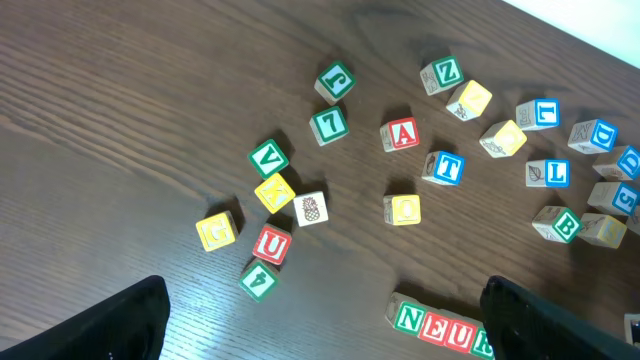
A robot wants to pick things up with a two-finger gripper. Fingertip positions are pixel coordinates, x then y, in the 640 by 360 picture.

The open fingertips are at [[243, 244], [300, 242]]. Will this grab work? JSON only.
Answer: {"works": true}

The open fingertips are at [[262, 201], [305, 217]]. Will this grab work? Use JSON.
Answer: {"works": false, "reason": "misses"}

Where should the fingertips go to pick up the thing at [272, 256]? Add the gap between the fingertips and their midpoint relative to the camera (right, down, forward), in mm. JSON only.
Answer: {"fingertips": [[249, 231], [295, 250]], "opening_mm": 52, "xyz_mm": [-52, 64, 342]}

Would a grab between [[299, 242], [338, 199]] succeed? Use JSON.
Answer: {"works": false, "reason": "slips"}

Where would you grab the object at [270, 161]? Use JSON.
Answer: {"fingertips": [[258, 207], [297, 163]]}

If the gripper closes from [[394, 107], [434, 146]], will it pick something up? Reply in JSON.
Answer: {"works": false, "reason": "slips"}

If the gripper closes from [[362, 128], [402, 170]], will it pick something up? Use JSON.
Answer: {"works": false, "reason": "slips"}

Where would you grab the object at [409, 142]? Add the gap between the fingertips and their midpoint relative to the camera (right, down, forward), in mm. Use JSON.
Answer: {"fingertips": [[375, 115], [414, 157]], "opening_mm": 64, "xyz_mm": [81, -48, 362]}

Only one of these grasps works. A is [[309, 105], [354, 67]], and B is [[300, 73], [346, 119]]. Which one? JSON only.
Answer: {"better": "A", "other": "blocked"}

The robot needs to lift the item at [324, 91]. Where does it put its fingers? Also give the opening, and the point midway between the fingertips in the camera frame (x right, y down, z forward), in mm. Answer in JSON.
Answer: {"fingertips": [[307, 62], [360, 110]], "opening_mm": 77, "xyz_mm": [13, -102, 354]}

